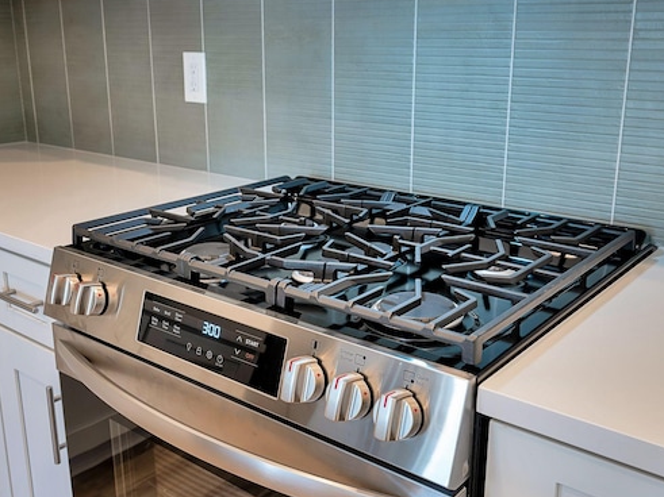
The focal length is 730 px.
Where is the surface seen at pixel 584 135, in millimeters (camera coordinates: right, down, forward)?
(439, -196, 1270)

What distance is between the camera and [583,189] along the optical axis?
1295 millimetres

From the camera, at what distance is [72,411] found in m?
1.32

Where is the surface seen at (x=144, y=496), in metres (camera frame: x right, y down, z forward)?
(-0.31, 0.41, 1.19)

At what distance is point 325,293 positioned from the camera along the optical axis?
93cm

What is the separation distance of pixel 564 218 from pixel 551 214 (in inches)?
1.2

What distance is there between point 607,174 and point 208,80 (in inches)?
39.7

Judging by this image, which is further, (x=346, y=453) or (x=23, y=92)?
(x=23, y=92)

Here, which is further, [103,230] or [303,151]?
[303,151]

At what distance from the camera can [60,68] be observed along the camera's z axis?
2.22 meters

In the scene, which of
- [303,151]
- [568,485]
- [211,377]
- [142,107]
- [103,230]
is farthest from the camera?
[142,107]

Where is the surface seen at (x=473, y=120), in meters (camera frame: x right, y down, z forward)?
(0.27, -0.24, 1.39)

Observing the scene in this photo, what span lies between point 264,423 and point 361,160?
777mm

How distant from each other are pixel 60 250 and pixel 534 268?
787 millimetres

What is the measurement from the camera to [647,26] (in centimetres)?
117

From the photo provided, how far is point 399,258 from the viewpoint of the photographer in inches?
45.2

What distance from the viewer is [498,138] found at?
4.50 ft

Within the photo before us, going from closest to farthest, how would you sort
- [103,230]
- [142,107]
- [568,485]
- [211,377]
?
1. [568,485]
2. [211,377]
3. [103,230]
4. [142,107]

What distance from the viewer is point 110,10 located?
200 cm

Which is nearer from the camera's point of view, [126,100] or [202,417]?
[202,417]

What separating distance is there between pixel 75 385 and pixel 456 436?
2.54 feet

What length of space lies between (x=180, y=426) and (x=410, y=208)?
591 mm

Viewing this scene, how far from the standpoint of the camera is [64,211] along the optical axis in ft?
5.05
